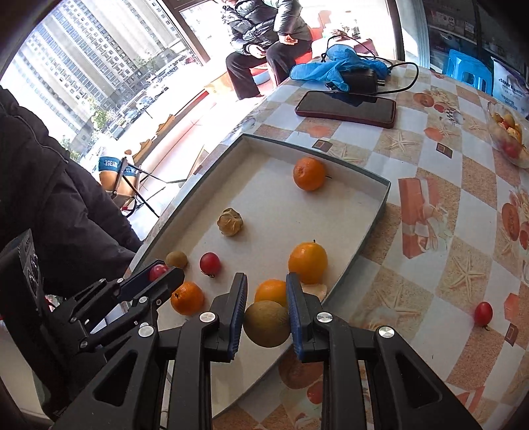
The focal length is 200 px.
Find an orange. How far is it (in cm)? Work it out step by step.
Pixel: (309, 170)
Endpoints: (304, 190), (314, 158)
Size in the image = √((314 − 304)² + (190 − 158)²) = 34 px
Actual size ≈ 3.5 cm
Depth = focal length × actual size / size in the image = 200 × 3.5 / 34 = 20.6 cm
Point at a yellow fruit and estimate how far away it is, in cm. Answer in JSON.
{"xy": [272, 290], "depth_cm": 16.0}
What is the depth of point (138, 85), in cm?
136.7
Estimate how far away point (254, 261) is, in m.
0.211
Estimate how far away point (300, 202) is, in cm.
22.3
